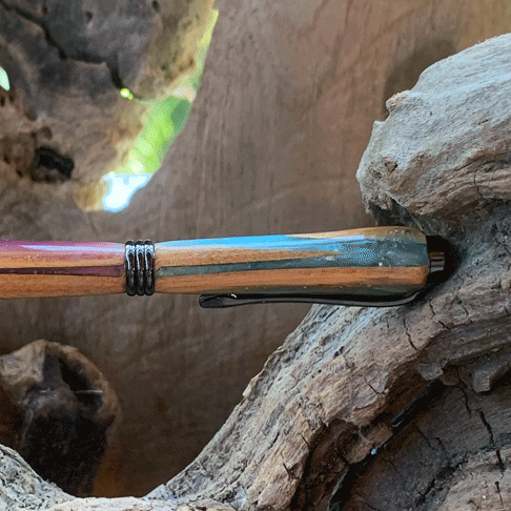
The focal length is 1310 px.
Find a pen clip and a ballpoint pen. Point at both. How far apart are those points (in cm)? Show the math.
Pen clip: at (299, 298), depth ≈ 25.1 cm
Ballpoint pen: at (124, 269), depth ≈ 24.8 cm
Offset in the image plane ≈ 3.4 cm
Depth offset = 25.1 - 24.8 = 0.3 cm
Straight-line distance = √(offset in the image plane² + depth offset²) = √(3.4² + 0.3²) = 3.4 cm
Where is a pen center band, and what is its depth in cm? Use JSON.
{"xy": [139, 268], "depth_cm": 24.7}
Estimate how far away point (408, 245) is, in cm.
24.6
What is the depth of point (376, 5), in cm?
30.8
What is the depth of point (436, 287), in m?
0.251
